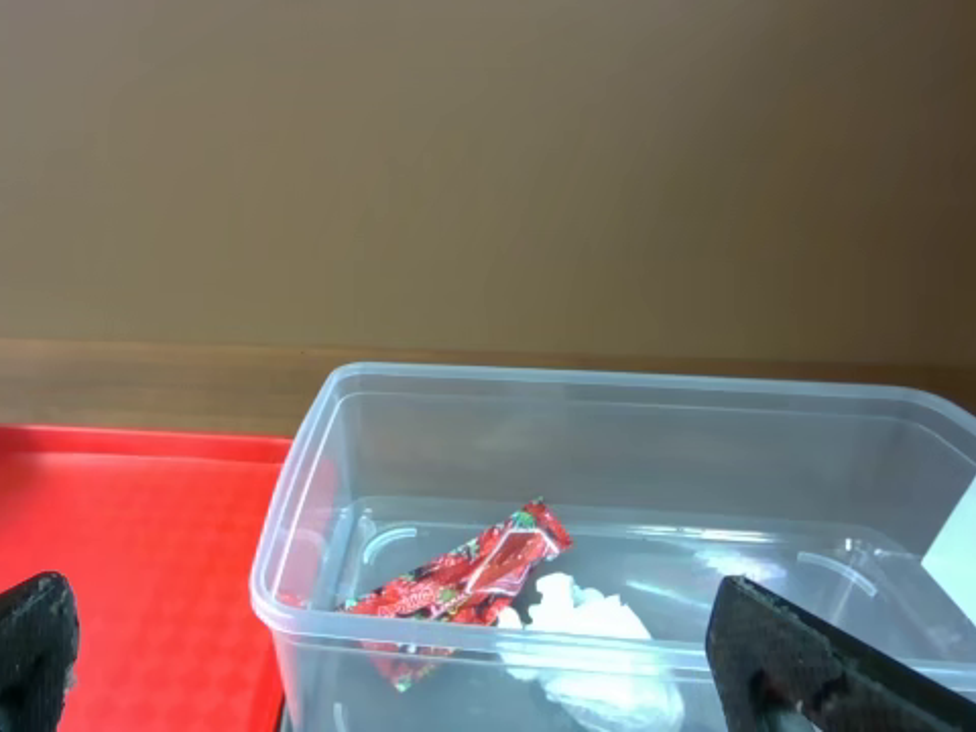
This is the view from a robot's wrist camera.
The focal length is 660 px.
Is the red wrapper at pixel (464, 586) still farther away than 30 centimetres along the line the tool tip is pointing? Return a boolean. False
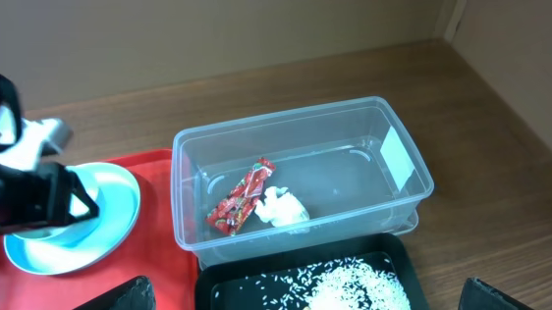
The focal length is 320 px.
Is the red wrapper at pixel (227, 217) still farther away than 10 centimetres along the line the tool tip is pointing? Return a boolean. True
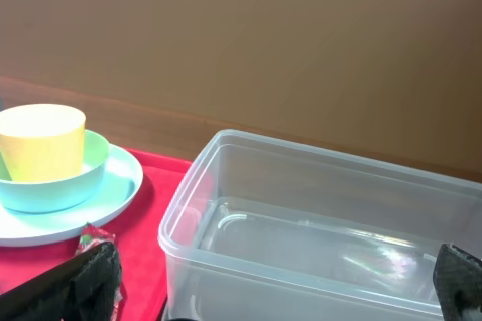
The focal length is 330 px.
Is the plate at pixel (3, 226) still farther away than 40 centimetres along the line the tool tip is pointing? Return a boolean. False
